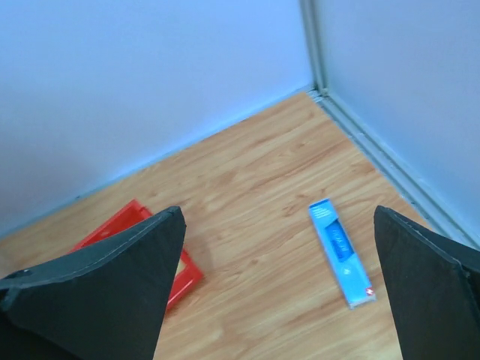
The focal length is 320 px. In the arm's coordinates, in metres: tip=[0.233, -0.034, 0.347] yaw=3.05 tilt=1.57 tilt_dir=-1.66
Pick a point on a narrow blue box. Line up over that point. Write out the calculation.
Narrow blue box: pixel (341, 251)
Where the gripper would land: below the image
Gap right in the image ≈ 0.023 m
Gap up in the image ≈ 0.132 m
Image right, in the arm's axes = (cos(yaw), sin(yaw)) = (cos(3.05), sin(3.05)) = (-0.996, 0.091)
Image up, in the arm's axes = (-sin(yaw), cos(yaw)) = (-0.091, -0.996)
Move = gap right × image right + gap up × image up = 0.023 × (-0.996, 0.091) + 0.132 × (-0.091, -0.996) = (-0.035, -0.129) m
New position = tip + move = (0.233, -0.034) + (-0.035, -0.129) = (0.198, -0.163) m
Distance to move = √((-0.035)² + (-0.129)²) = 0.134 m
Lined up before the move (within 0.02 m)? 0.134 ≥ 0.02, so no
